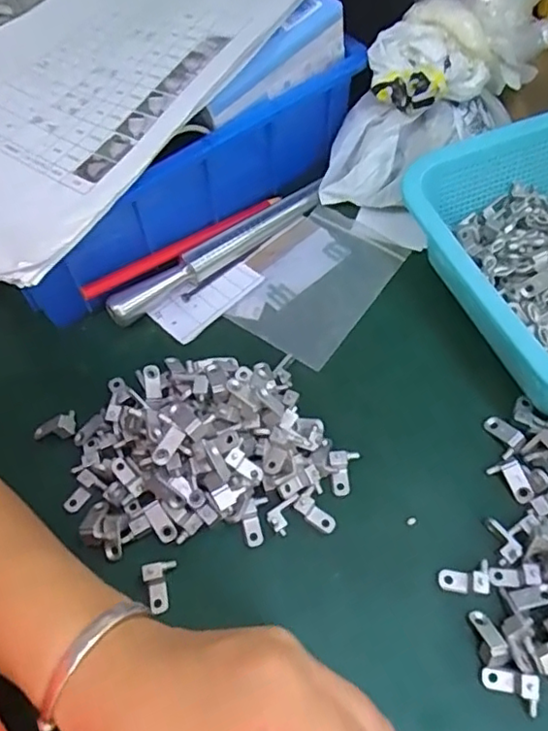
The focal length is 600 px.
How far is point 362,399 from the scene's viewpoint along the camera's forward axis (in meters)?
0.366

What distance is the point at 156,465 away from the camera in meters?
0.320

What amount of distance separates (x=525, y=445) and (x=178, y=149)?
26.8 centimetres

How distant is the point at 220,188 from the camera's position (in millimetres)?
412

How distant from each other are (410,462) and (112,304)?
0.213 m

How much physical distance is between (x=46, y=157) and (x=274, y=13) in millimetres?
169

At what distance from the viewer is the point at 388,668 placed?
0.973 ft

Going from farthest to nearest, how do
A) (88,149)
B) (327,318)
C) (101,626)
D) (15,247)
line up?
(327,318) → (88,149) → (15,247) → (101,626)

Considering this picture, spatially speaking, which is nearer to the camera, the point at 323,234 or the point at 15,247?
the point at 15,247

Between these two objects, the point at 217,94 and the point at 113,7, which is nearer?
the point at 217,94

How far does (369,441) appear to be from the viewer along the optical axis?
0.353 meters

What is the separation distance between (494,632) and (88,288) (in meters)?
0.300

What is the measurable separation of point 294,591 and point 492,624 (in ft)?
0.319

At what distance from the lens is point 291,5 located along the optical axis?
36.9 centimetres

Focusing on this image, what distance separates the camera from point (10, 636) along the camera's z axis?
0.224 m

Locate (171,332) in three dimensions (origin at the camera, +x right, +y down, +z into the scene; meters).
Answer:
(-0.070, -0.022, 0.403)

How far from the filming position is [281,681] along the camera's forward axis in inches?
7.73

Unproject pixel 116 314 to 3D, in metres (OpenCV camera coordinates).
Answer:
(-0.103, -0.034, 0.390)

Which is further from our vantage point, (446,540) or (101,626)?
(446,540)

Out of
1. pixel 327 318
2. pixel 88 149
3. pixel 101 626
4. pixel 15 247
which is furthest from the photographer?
pixel 327 318

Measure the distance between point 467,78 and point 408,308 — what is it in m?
0.156

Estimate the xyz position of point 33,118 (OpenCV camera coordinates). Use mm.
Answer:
(-159, -163, 387)

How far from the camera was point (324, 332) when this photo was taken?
1.290 ft
